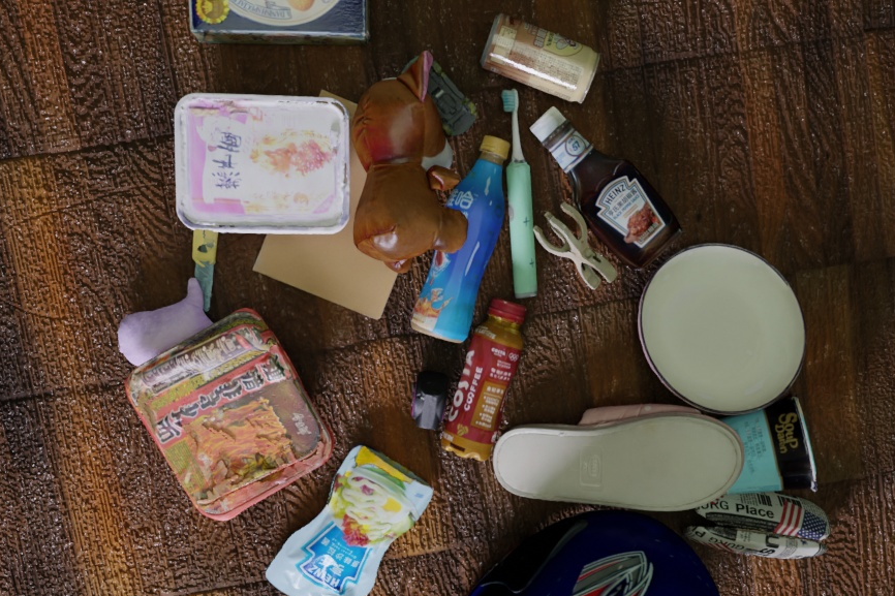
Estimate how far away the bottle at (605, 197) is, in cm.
102.6
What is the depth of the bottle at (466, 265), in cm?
101.1
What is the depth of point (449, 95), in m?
0.986
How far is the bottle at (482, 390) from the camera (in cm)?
103.5
